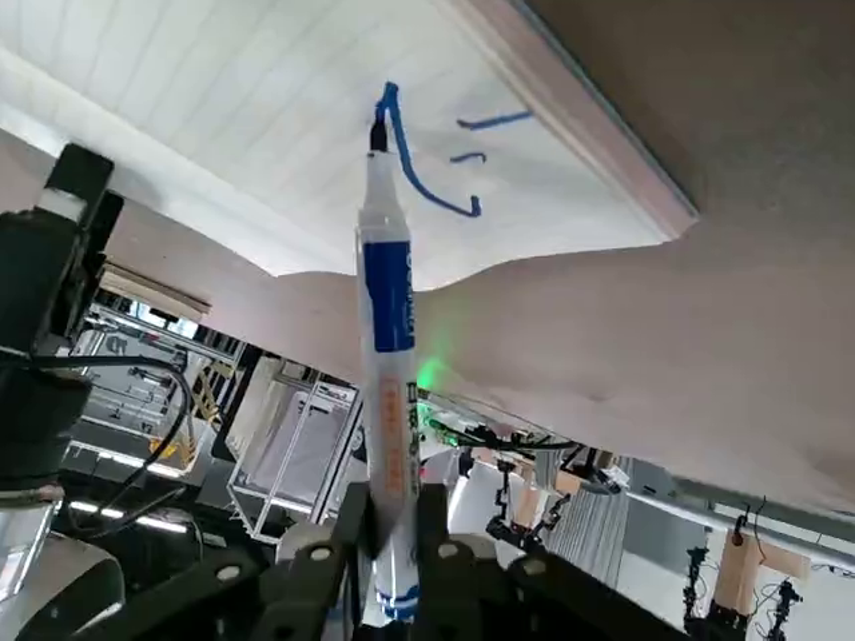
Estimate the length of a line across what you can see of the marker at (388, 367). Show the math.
Physical size: about 1.3 cm
Edges: (364, 368), (415, 366)
Apparent size = sqrt((415 - 364)^2 + (368 - 366)^2) = 51 px
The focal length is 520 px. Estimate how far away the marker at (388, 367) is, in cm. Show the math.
Depth = focal length * physical size / apparent size = 520 * 1.3 / 51 = 13.3 cm
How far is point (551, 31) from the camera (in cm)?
9.5
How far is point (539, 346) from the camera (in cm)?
32.3
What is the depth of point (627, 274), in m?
0.183
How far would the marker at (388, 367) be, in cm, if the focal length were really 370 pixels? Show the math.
Depth = focal length * physical size / apparent size = 370 * 1.3 / 51 = 9.4 cm
